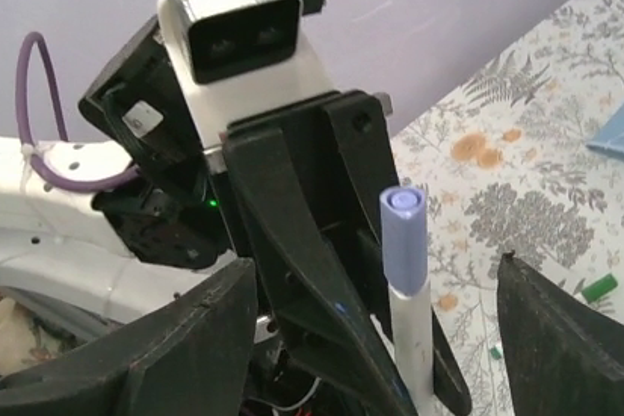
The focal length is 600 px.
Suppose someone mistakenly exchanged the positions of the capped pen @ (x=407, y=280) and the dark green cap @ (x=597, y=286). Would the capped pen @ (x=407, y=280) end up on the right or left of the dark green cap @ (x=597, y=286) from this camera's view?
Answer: right
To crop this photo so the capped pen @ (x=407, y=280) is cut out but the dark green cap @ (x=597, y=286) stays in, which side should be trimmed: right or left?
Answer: left
